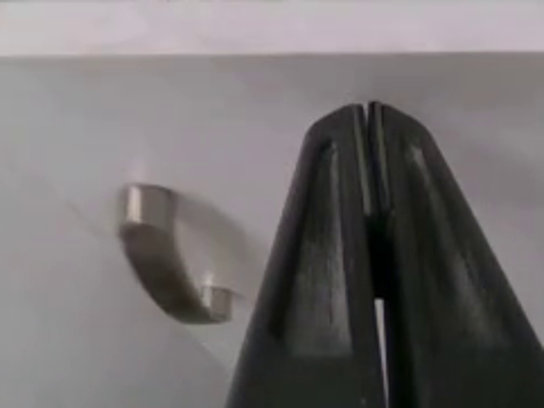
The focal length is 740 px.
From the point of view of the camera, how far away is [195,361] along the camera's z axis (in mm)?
985

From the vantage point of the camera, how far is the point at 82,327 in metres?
1.02

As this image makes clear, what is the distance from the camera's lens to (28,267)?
1066 millimetres

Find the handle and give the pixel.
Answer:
[170, 253]

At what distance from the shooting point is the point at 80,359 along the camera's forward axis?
3.303ft
